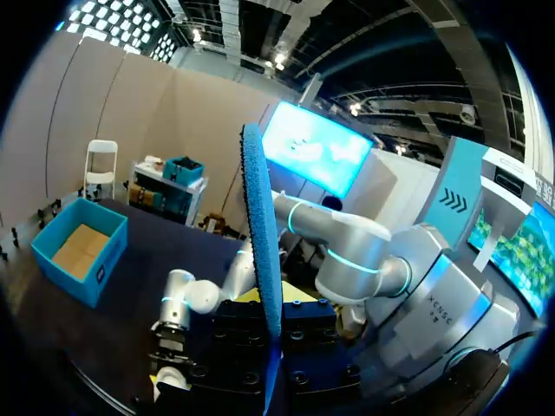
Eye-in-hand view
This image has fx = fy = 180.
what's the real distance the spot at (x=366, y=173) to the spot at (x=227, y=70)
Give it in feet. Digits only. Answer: 19.2
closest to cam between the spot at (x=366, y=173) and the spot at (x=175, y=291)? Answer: spot at (x=175, y=291)
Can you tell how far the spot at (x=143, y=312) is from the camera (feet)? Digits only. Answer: 1.4
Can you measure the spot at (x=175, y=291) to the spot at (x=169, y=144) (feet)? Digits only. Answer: 7.4
